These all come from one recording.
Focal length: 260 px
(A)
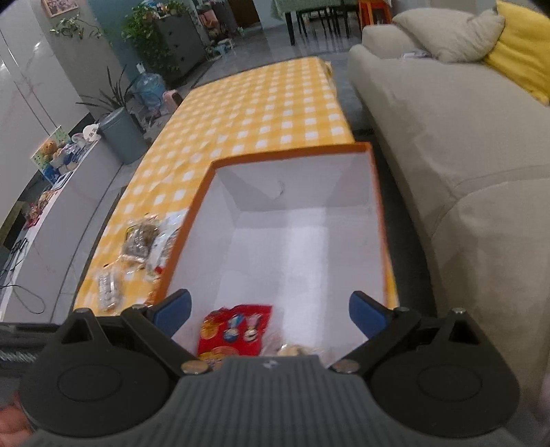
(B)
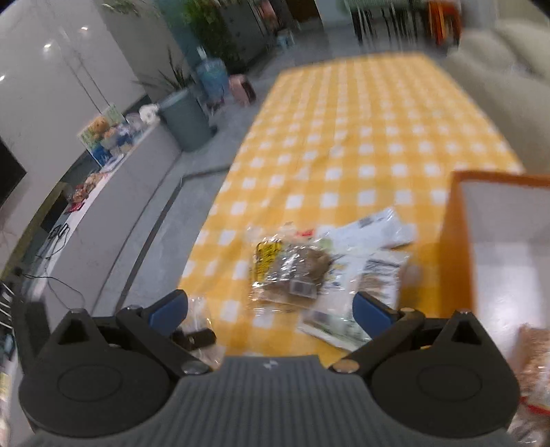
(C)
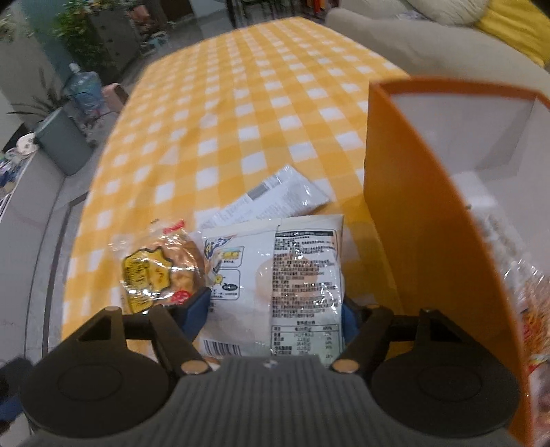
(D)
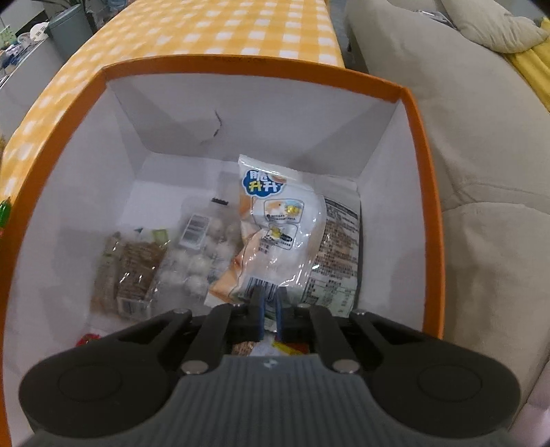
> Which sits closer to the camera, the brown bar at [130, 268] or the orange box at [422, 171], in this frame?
orange box
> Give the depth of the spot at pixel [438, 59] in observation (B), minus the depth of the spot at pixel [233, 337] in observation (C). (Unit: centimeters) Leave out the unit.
144.5
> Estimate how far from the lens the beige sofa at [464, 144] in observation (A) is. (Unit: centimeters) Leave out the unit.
39.3
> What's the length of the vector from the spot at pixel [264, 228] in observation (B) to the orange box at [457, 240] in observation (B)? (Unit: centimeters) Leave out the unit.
26.7
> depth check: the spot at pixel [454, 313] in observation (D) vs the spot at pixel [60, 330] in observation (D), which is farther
spot at pixel [454, 313] in observation (D)
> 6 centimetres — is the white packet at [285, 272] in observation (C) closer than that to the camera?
nope
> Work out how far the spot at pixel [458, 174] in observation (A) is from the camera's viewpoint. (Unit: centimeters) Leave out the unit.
37.7
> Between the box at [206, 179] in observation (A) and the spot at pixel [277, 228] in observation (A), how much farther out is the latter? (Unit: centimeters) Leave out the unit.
5.3
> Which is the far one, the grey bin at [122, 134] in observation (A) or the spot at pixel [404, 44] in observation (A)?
grey bin at [122, 134] in observation (A)
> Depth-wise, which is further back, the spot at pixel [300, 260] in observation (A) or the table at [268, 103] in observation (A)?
table at [268, 103] in observation (A)
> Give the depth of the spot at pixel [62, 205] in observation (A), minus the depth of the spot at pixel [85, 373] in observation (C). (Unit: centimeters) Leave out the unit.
112.4
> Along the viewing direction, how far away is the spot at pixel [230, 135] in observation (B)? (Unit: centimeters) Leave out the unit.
157.6
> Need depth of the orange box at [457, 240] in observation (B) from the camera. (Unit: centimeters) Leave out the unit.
17.7
